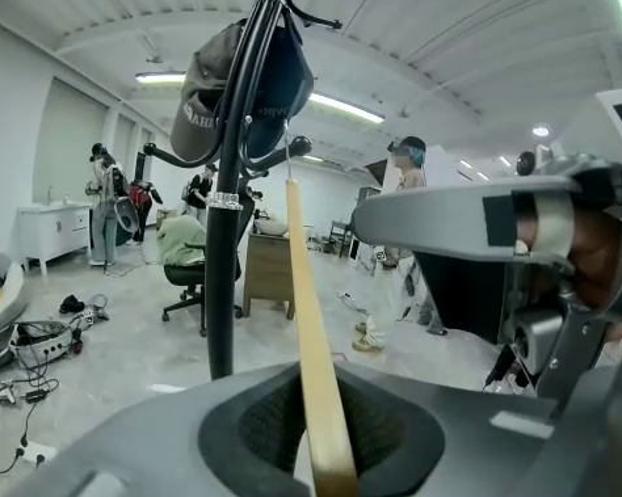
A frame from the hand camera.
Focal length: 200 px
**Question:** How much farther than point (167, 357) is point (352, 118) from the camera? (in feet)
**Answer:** 8.2

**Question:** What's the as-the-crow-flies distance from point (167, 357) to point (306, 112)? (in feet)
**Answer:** 14.1

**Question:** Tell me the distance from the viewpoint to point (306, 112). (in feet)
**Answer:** 11.6

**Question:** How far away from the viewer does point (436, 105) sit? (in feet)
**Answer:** 7.6

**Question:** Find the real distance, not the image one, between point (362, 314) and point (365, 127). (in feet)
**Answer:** 11.9

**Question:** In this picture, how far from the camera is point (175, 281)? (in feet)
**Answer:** 4.3

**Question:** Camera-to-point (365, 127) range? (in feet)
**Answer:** 12.1

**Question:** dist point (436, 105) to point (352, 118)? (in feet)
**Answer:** 5.3

